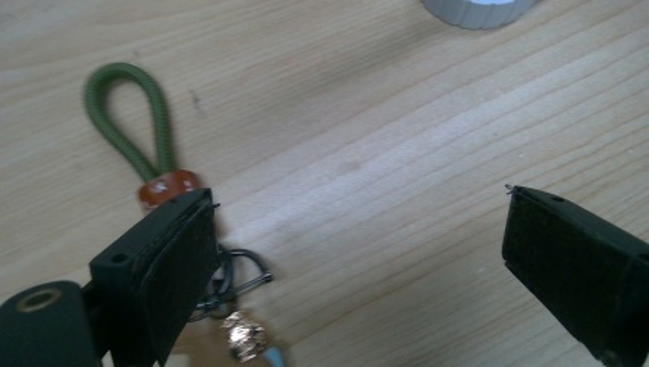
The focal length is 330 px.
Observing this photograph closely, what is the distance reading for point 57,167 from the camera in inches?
6.09

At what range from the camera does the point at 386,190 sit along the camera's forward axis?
142 millimetres

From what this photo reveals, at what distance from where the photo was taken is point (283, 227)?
142mm

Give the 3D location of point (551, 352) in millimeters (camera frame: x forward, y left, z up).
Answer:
(127, -87, -65)

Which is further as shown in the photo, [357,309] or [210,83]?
[210,83]

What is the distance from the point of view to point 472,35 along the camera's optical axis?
0.499 ft

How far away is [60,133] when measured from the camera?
158 mm

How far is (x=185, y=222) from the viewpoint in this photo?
0.079 m

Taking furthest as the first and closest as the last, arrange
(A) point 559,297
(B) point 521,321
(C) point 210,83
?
(C) point 210,83, (B) point 521,321, (A) point 559,297

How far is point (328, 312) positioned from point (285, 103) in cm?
9.3

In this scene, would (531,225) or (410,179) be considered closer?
(531,225)

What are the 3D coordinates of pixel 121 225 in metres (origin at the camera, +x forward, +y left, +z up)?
(0.147, 0.091, -0.019)

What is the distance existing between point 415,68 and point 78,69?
0.164 meters

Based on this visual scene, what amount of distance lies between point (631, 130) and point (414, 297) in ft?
0.383

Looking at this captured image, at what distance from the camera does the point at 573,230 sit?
7.2 cm

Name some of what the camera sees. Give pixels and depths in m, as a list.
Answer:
- small gold charm [244,337]: 0.131 m
- keychain [130,115]: 0.157 m
- orange bead [164,187]: 0.138 m

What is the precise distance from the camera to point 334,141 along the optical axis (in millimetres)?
148

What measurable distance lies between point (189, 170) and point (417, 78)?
11.1 centimetres
